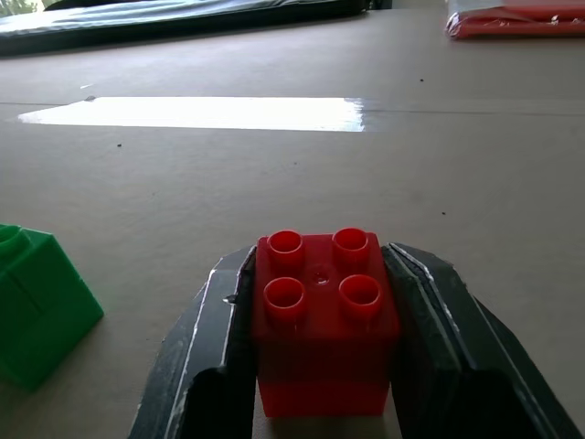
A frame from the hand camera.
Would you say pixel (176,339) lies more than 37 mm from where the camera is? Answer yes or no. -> yes
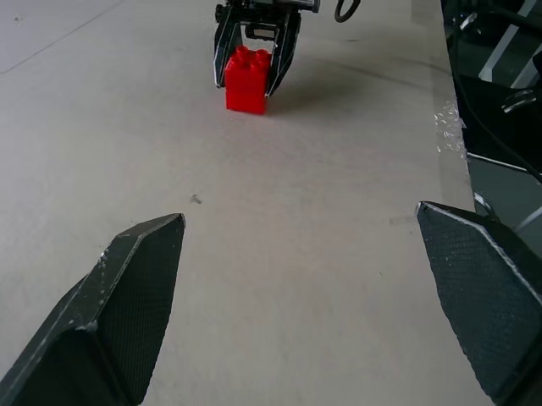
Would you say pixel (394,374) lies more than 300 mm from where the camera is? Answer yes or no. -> no
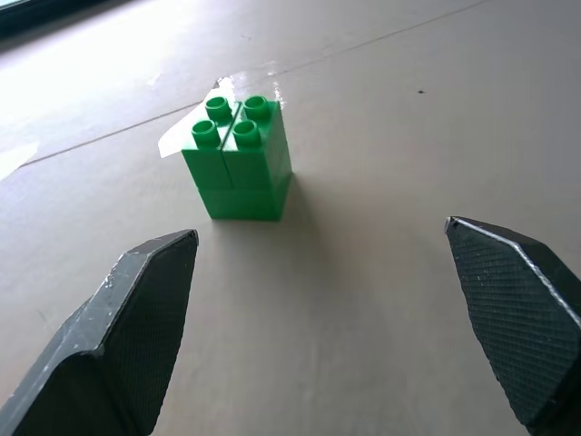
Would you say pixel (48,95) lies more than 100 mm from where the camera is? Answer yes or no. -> yes
